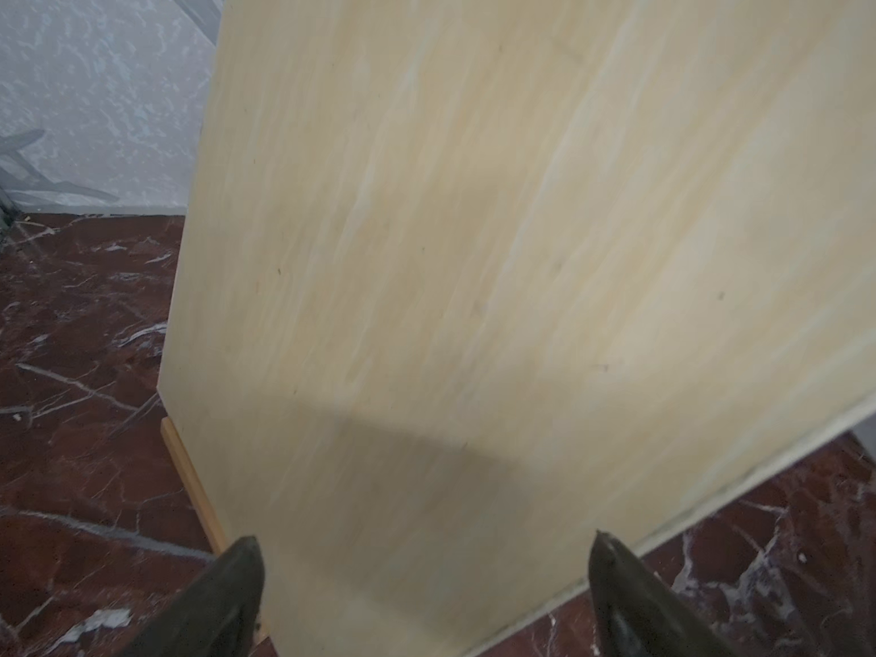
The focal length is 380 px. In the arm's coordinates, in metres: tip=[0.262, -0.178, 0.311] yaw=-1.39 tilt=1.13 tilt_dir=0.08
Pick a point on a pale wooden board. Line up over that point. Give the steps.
Pale wooden board: at (574, 247)
Spot straight below the gripper: (375, 602)
Error right in the image ≈ 0.036 m
Error up in the image ≈ 0.068 m
Image right, in the arm's axes = (cos(yaw), sin(yaw)) = (cos(-1.39), sin(-1.39)) = (0.180, -0.984)
Image up, in the arm's axes = (-sin(yaw), cos(yaw)) = (0.984, 0.180)
Move = error right * image right + error up * image up = 0.036 * (0.180, -0.984) + 0.068 * (0.984, 0.180) = (0.073, -0.023) m
Target = tip + move = (0.262, -0.178) + (0.073, -0.023) = (0.335, -0.201) m
Length of the move = sqrt(0.073^2 + (-0.023)^2) = 0.077 m
Lined up already (within 0.02 m)? 0.077 >= 0.02, so no
